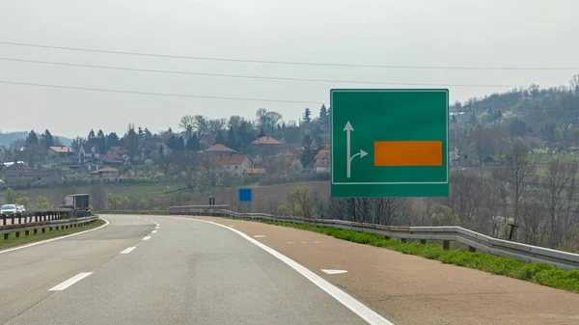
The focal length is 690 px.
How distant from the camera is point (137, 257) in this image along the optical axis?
1647 centimetres

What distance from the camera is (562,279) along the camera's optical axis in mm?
11383

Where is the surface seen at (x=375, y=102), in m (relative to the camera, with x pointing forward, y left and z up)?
(24.72, -3.10, 2.15)

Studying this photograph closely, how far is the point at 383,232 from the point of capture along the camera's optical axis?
24516 mm

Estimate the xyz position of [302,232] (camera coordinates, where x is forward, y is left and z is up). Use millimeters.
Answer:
(32438, -614, -3322)

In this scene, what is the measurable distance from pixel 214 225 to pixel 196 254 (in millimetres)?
25163

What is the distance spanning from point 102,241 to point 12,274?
37.7 feet

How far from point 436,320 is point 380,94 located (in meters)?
17.3

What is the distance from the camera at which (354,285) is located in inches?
441

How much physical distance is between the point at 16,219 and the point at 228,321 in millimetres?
54704

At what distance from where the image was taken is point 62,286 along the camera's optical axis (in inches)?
432

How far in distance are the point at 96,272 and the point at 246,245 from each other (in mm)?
8567

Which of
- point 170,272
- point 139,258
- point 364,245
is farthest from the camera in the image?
point 364,245

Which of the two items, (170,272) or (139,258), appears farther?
(139,258)

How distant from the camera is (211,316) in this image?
820 centimetres

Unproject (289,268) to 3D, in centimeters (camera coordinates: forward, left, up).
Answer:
(1395, 1, -215)

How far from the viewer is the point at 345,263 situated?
49.9 feet

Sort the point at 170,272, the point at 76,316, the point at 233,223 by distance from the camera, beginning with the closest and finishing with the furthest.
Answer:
the point at 76,316
the point at 170,272
the point at 233,223

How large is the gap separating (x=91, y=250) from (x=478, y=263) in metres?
11.1

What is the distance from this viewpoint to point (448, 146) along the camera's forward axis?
23781 mm

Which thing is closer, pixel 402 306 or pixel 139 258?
pixel 402 306

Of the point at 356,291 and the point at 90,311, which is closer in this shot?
the point at 90,311

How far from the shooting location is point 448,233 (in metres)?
19.1
